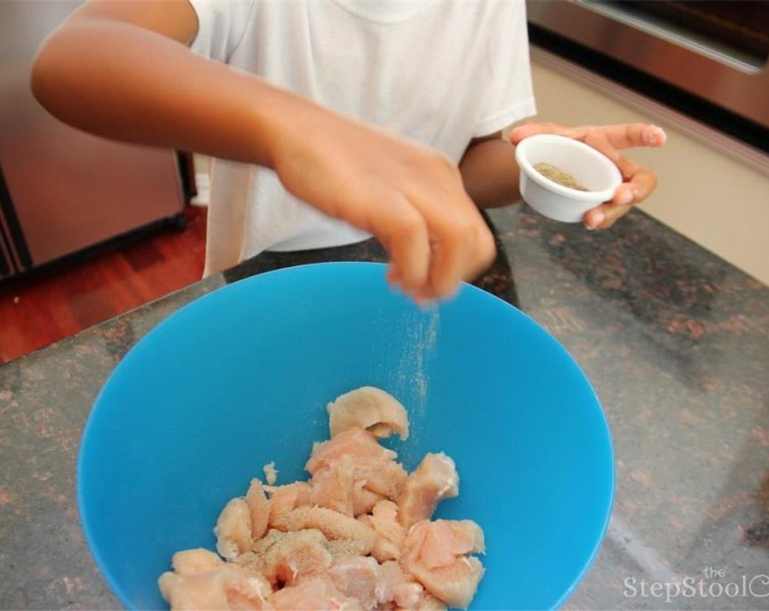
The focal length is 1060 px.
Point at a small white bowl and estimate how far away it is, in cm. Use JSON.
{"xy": [571, 165], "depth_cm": 68.2}
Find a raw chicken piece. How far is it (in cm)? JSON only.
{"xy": [330, 526], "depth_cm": 56.1}
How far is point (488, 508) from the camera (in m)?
0.568
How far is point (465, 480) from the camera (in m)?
0.585
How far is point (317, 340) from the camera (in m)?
0.594
